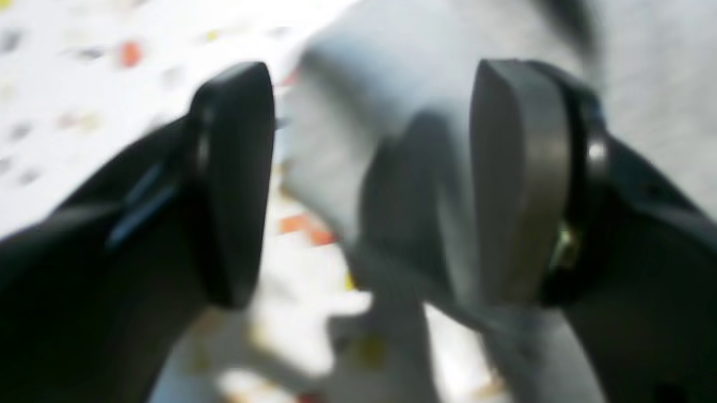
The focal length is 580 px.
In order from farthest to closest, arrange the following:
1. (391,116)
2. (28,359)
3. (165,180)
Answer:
(391,116) > (165,180) > (28,359)

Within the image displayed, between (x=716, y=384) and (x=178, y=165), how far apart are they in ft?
0.242

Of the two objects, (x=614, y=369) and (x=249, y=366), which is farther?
(x=249, y=366)

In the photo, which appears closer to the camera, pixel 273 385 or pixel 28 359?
pixel 28 359

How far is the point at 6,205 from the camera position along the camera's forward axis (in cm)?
21.5

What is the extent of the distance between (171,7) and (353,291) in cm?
13.4

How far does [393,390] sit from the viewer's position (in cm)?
19.1

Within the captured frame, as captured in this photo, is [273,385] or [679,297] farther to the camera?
[273,385]

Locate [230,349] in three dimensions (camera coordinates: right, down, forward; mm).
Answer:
(-41, 47, 197)

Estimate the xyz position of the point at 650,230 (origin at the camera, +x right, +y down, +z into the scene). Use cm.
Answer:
(3.7, 0.4, 7.2)

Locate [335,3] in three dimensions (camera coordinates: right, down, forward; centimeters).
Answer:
(-0.9, -7.8, 22.4)

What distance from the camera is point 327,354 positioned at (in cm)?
19.5

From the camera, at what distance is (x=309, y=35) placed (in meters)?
0.221

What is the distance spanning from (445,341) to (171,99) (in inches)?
5.22

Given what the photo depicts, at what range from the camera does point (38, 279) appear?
2.57 inches

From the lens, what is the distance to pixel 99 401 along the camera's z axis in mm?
74

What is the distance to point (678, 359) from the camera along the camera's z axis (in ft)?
0.224

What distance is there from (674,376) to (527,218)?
2.7 cm

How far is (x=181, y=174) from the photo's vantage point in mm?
86

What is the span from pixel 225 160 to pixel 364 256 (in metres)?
0.110

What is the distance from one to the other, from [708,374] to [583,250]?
2.6 centimetres

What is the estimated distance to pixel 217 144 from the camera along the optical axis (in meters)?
0.092

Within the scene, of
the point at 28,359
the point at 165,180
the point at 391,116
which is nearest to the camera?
the point at 28,359
